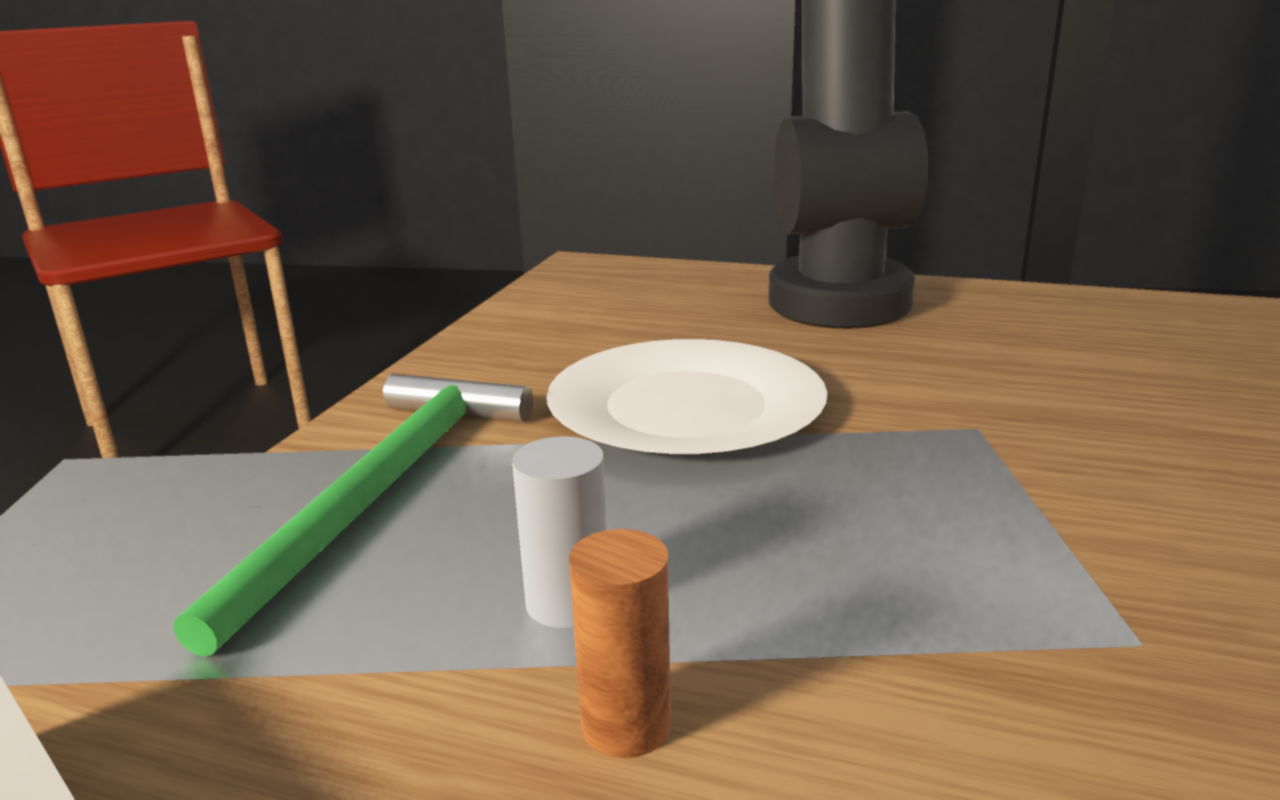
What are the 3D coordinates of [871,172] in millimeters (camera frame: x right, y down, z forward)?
(199, -195, 825)

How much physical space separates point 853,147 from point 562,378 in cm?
32.4

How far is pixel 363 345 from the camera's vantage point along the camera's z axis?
2648 mm

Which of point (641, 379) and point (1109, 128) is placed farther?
point (1109, 128)

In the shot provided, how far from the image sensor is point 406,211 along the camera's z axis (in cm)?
324.0

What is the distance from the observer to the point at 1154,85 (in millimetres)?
2675

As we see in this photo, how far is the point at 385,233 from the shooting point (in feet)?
10.784

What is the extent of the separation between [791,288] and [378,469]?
432mm

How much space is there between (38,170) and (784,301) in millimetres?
1828

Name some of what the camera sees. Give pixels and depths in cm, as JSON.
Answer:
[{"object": "hammer", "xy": [344, 500], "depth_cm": 57.0}]

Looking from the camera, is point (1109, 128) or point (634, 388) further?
point (1109, 128)

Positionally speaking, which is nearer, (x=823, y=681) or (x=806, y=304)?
(x=823, y=681)

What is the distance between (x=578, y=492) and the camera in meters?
0.459

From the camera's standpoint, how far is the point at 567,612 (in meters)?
0.485

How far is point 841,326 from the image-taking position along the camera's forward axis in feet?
2.838

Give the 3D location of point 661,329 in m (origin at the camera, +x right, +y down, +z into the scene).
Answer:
(0.020, -0.065, 0.881)

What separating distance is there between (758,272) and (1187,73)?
7.406 feet

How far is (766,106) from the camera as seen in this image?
77.79 inches
